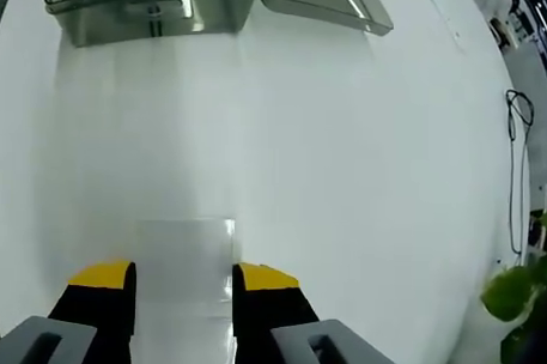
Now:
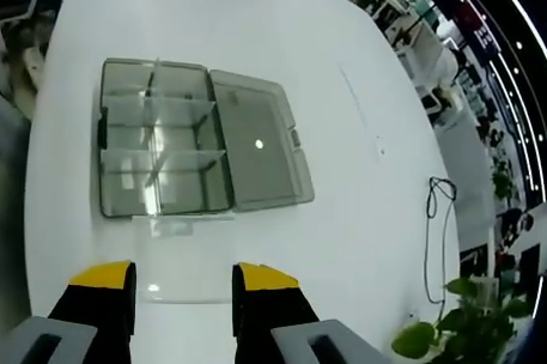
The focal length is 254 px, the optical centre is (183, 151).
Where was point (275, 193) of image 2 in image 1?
[334, 9]
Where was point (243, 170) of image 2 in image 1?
out of view
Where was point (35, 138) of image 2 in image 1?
out of view
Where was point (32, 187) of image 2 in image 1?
[2, 38]
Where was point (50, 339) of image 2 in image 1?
on the gripper
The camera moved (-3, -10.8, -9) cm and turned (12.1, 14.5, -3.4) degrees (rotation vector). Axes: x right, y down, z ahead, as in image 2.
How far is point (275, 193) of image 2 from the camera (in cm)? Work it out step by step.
Same point in image 1: (334, 9)
Lens distortion: too large to triangulate
Depth ≈ 26.5 cm
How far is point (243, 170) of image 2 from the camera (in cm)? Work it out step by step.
Same point in image 1: out of view, so can't triangulate
Depth ≈ 26.3 cm
